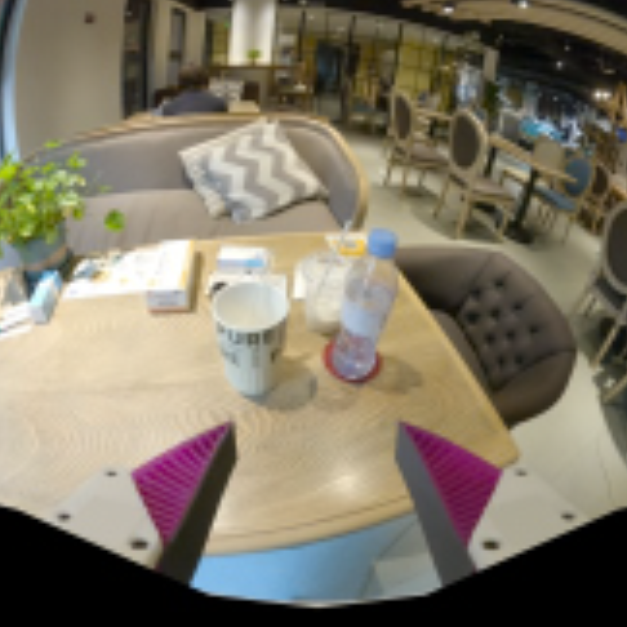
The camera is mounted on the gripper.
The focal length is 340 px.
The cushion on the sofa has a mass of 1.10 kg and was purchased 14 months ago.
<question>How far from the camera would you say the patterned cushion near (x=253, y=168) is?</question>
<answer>Maybe 125.9 centimetres.</answer>
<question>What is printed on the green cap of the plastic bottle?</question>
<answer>The cap of the plastic bottle is blue, not green.</answer>
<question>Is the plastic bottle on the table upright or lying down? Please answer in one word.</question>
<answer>Upright</answer>
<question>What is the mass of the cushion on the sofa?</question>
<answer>1.10 kg</answer>
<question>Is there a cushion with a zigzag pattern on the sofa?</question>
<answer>Yes, a cushion with a zigzag pattern is on the sofa.</answer>
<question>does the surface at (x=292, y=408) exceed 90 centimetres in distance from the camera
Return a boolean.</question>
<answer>False</answer>
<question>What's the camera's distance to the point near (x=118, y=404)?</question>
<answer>The depth is 40.2 centimetres.</answer>
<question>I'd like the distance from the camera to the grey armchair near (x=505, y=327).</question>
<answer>I'd estimate 84.7 centimetres.</answer>
